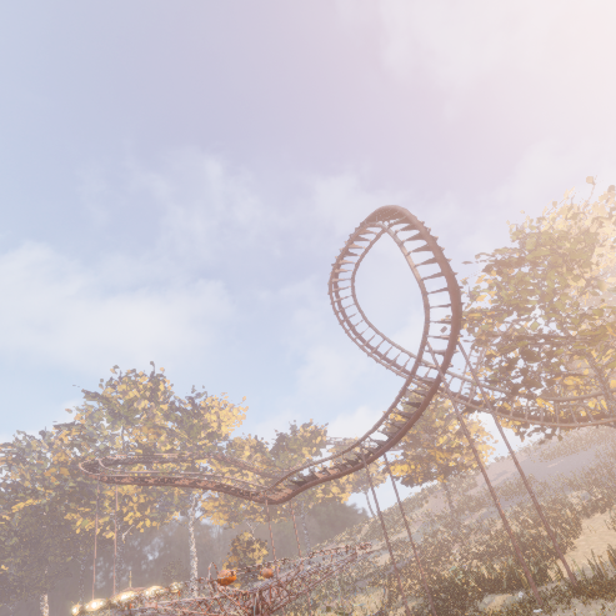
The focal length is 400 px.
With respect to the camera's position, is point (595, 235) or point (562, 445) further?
point (562, 445)

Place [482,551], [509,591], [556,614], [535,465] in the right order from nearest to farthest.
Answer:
1. [556,614]
2. [509,591]
3. [482,551]
4. [535,465]

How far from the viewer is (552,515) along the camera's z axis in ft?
108

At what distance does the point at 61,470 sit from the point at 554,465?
235 ft

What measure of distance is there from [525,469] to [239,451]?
46687mm

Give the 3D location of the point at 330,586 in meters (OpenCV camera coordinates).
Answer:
(2.15, 27.51, 37.55)

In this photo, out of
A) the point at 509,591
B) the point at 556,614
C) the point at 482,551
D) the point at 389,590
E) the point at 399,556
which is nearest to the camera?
the point at 556,614

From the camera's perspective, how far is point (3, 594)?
169 ft

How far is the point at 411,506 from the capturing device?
207 feet

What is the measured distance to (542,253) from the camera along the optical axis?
88.3 feet

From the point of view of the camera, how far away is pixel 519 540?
29.8m

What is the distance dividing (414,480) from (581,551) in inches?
682

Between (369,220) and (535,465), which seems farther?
(535,465)

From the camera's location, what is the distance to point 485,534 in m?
38.2

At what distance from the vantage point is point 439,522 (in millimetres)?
48738

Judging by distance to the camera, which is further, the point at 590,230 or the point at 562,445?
the point at 562,445

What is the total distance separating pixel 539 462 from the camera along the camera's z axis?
5984 cm

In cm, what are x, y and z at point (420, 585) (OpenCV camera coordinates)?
(816, 2033, 2807)

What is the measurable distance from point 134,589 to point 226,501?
39.1 m

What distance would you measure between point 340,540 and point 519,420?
52.5 metres

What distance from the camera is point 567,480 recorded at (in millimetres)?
42190

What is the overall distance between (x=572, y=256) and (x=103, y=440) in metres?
74.1

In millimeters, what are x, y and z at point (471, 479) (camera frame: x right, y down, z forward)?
(26824, 28461, 64799)
